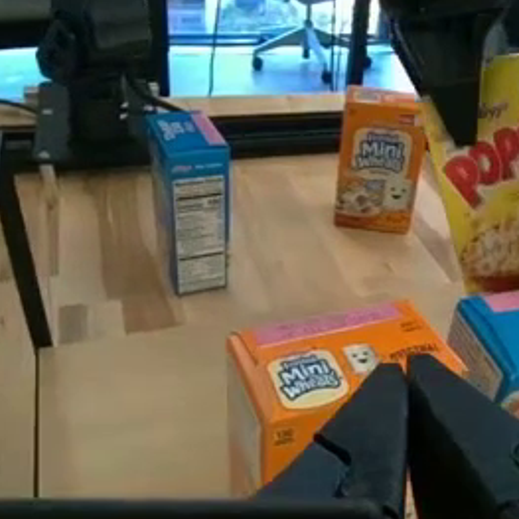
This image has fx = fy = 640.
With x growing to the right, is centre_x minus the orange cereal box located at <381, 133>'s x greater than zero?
No.
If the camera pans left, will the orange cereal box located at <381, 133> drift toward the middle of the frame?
No.
